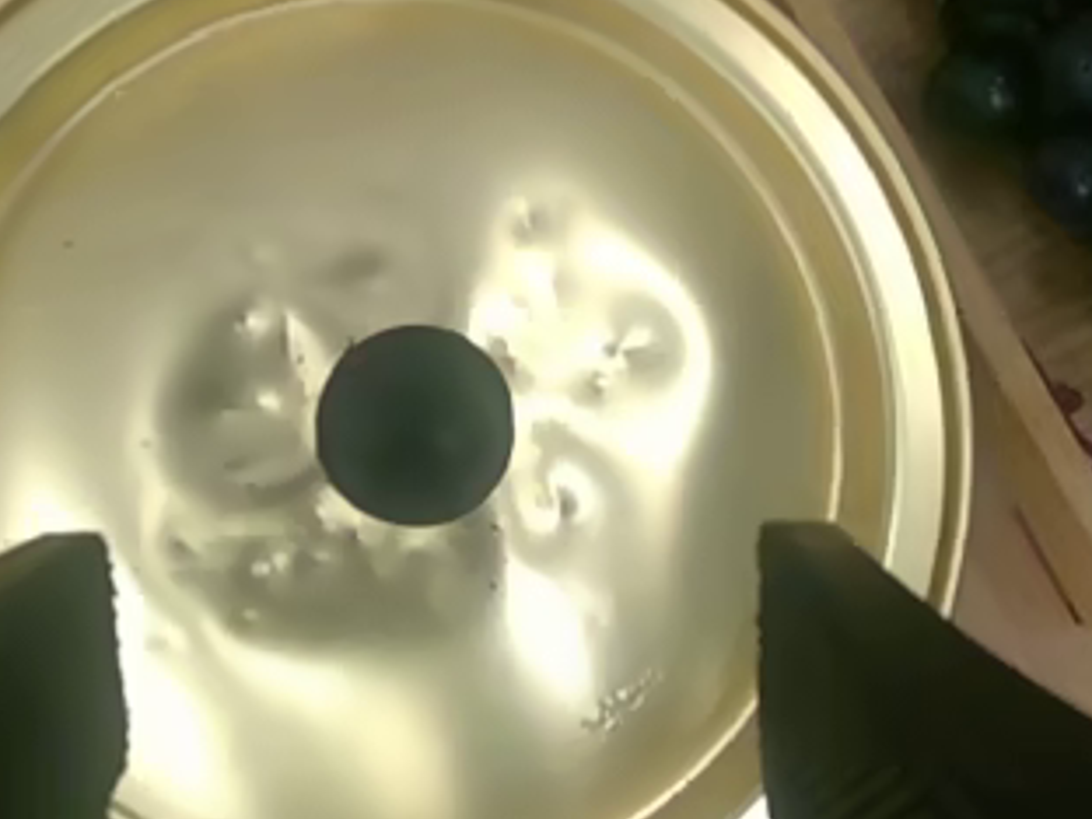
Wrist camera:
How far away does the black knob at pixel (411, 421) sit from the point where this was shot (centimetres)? Approximately 17.0 centimetres.
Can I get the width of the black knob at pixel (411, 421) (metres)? Approximately 0.025 metres.
